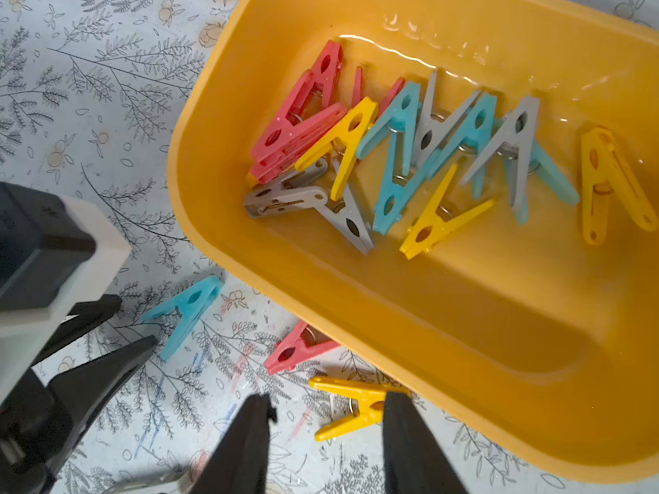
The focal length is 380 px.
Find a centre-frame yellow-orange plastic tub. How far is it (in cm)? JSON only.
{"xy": [583, 349], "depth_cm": 19.5}
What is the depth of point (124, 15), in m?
0.293
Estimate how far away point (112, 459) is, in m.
0.242
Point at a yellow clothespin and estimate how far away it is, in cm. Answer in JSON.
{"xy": [608, 177], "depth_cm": 18.9}
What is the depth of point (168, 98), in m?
0.274
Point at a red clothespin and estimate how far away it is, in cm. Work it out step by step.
Pixel: (400, 84)
Endpoints: (378, 112), (403, 78)
Size in pixels = √((403 - 378)² + (112 - 78)²) = 42 px
Physical size ≈ 2.5 cm
Distance from the camera = focal length · physical size / size in pixels = 380 · 2.5 / 42 = 22.6 cm
